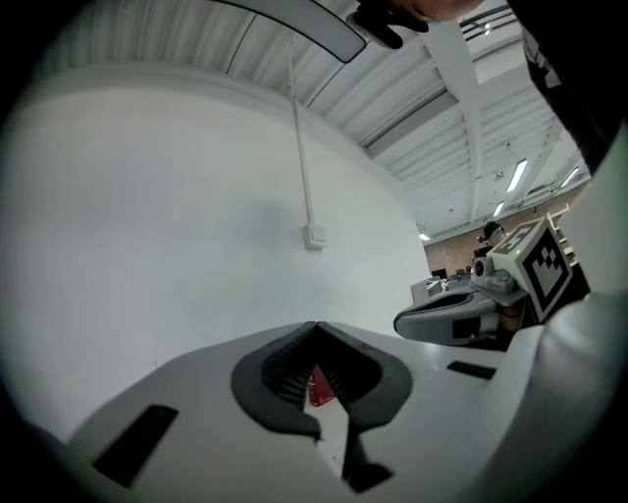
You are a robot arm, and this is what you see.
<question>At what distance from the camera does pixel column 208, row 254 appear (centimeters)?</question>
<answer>34.1 centimeters.</answer>
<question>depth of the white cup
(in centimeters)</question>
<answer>Not in the image.</answer>
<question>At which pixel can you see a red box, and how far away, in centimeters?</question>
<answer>column 320, row 388, 35.0 centimeters</answer>
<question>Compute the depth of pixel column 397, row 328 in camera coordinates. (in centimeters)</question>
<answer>14.3 centimeters.</answer>
